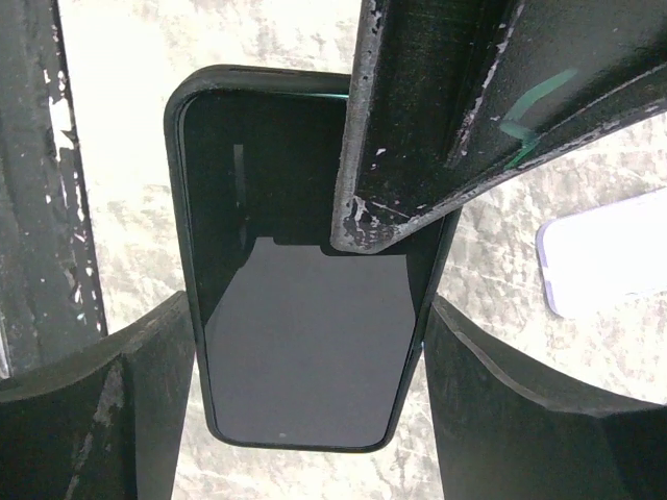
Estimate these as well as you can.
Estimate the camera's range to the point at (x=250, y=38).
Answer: The camera is 28.9 centimetres from the point at (x=250, y=38).
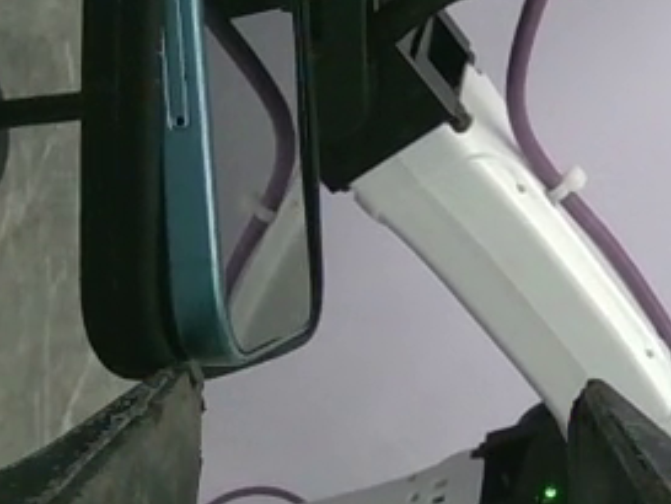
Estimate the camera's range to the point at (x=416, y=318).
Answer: The camera is 85.4 centimetres from the point at (x=416, y=318).
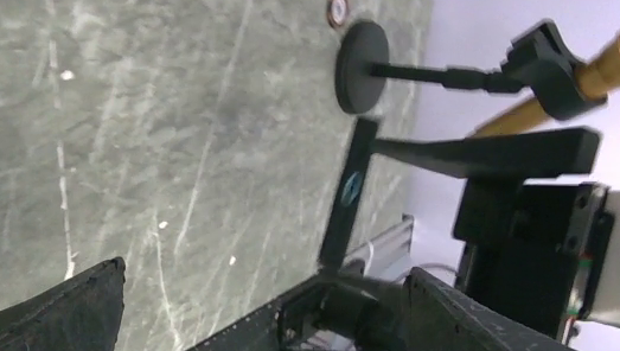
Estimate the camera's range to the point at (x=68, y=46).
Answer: The camera is 31.6 centimetres from the point at (x=68, y=46).
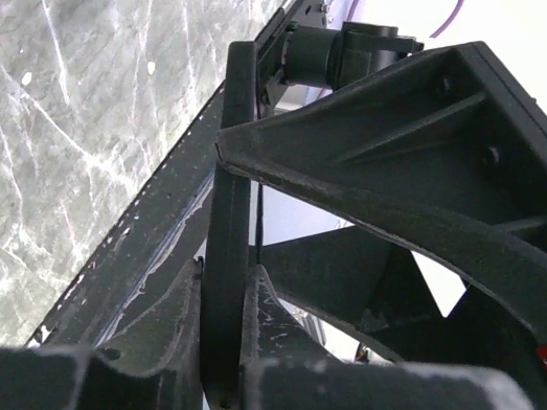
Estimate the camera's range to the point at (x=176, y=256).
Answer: The camera is 43.9 centimetres from the point at (x=176, y=256).
